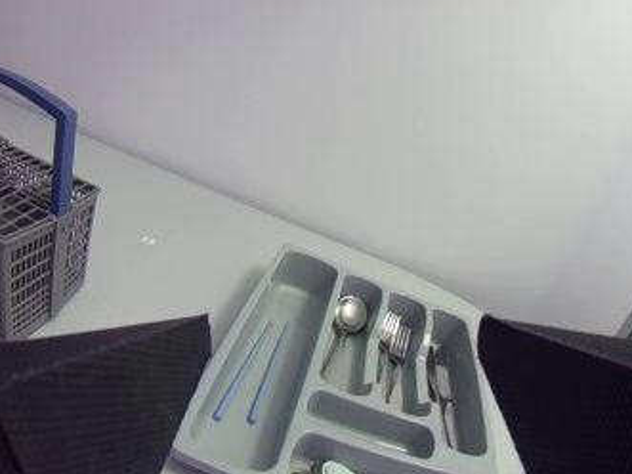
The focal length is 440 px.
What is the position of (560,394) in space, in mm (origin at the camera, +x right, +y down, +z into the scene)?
(41, 28, 63)

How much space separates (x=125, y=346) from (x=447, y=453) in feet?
1.216

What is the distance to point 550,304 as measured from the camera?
2.738ft

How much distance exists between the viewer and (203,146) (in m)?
0.806

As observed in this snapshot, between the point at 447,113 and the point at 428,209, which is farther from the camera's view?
the point at 428,209

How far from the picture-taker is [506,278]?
0.825 m

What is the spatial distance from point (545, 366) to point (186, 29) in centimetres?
82.8

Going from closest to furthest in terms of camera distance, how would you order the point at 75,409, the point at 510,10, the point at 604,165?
1. the point at 75,409
2. the point at 510,10
3. the point at 604,165

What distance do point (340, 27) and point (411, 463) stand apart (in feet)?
2.192

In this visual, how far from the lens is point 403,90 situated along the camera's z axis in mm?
722

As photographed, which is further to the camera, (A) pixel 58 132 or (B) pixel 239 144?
(B) pixel 239 144

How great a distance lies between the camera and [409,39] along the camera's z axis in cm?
68.6

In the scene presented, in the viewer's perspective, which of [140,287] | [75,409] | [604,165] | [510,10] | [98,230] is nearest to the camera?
[75,409]

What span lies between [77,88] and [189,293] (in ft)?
1.953

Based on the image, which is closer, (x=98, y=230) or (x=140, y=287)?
(x=140, y=287)

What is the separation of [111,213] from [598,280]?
3.115 feet

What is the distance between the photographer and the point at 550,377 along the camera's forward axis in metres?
0.066

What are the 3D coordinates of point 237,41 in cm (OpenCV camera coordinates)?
(-14.7, -35.3, 72.5)

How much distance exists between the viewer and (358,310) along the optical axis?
0.576 m

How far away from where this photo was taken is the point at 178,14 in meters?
0.717

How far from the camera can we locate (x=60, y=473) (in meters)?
0.049

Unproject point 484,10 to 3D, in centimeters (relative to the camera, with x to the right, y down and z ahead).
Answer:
(29.0, -39.7, 64.7)

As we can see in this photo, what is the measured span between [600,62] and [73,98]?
1.077m
